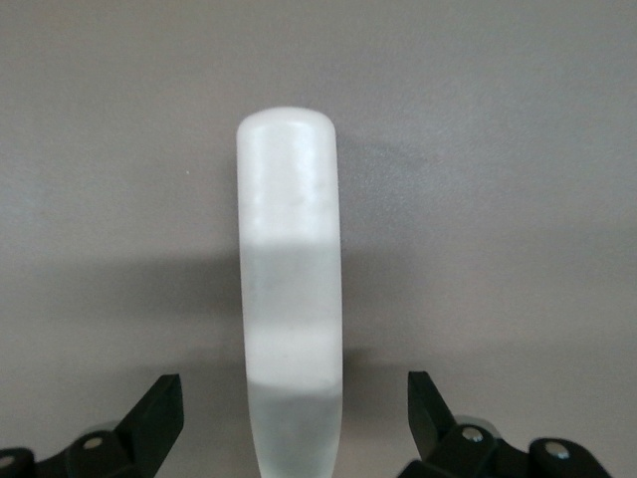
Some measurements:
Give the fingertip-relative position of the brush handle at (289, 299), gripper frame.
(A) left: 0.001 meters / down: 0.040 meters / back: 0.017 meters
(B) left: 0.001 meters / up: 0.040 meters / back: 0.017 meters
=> (B)
